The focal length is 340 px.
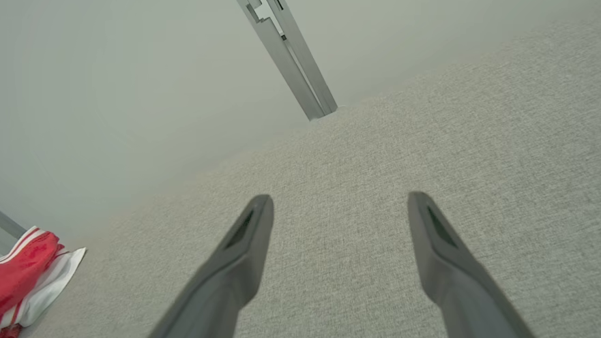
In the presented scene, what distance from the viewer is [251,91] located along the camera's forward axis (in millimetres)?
746

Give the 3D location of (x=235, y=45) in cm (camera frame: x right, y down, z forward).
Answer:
(-13.0, -24.6, 69.1)

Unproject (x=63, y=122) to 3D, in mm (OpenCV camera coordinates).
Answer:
(-562, -110, 834)

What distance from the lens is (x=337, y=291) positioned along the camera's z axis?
213mm

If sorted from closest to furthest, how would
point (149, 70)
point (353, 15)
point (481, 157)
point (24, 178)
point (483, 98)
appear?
point (481, 157) < point (483, 98) < point (353, 15) < point (149, 70) < point (24, 178)

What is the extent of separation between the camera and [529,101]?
25.7cm

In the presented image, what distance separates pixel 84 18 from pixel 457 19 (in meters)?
0.723

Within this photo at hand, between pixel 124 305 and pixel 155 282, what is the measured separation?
1.41 inches

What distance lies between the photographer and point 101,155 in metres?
0.884

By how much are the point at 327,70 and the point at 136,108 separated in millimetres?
442

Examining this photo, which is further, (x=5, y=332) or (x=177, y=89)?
(x=177, y=89)

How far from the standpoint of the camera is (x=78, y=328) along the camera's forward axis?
1.104ft

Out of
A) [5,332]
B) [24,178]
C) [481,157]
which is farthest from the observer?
[24,178]

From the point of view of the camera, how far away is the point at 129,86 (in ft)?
2.514

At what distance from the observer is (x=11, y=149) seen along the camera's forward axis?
893mm

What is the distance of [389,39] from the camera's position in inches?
25.70

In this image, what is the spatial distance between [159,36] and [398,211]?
649mm

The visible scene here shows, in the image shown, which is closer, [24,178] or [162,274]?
[162,274]

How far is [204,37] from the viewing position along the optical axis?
687 mm

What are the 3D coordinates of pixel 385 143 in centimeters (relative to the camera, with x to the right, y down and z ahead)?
(7.9, -2.3, 30.9)

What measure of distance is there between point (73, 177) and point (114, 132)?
220 mm

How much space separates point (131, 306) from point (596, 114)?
0.407 metres

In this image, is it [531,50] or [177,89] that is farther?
[177,89]
